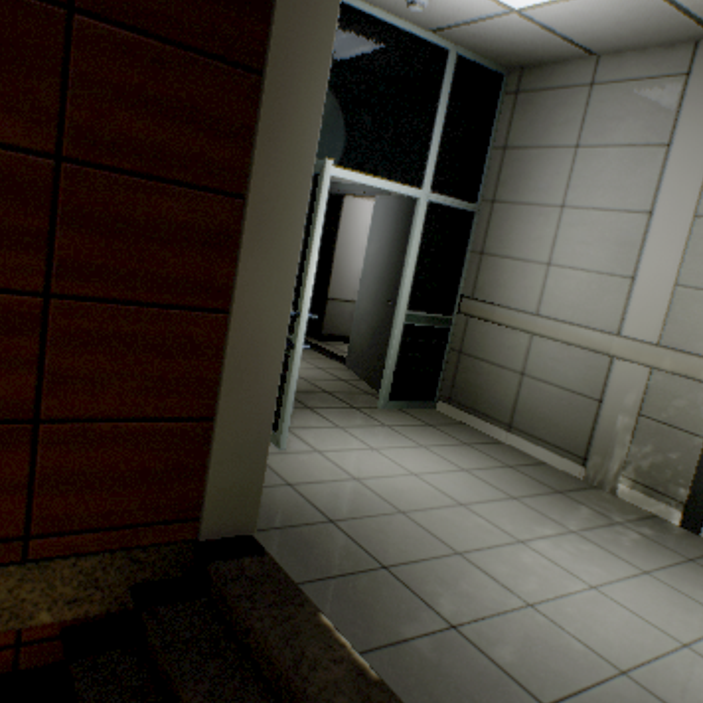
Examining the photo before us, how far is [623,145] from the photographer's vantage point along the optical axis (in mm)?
4894

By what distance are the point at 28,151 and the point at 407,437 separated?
146 inches

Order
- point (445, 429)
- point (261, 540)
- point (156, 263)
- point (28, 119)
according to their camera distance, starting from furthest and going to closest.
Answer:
point (445, 429)
point (261, 540)
point (156, 263)
point (28, 119)

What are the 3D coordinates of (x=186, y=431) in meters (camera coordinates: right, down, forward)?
(-0.74, 0.37, 2.86)

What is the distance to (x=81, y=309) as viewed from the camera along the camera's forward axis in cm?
250

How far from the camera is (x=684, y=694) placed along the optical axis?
246 centimetres

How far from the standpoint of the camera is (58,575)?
2662mm

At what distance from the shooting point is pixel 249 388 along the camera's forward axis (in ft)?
9.67

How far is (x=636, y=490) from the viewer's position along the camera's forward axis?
15.2 feet

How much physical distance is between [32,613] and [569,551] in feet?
9.10

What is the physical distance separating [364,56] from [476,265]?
83.8 inches

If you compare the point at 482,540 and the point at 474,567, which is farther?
the point at 482,540

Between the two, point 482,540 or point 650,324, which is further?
point 650,324

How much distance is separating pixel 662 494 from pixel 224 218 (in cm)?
365

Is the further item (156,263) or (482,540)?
(482,540)

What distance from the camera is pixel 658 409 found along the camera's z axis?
14.9ft

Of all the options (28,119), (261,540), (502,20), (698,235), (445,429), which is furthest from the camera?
(445,429)

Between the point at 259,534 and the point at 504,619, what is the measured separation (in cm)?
124

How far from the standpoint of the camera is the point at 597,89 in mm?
5114

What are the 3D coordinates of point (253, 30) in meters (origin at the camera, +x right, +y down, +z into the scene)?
(-0.39, -1.29, 2.61)

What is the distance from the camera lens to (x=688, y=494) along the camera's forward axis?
429cm

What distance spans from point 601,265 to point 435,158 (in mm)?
1748

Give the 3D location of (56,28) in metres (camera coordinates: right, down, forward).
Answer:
(-1.01, -1.11, 2.24)
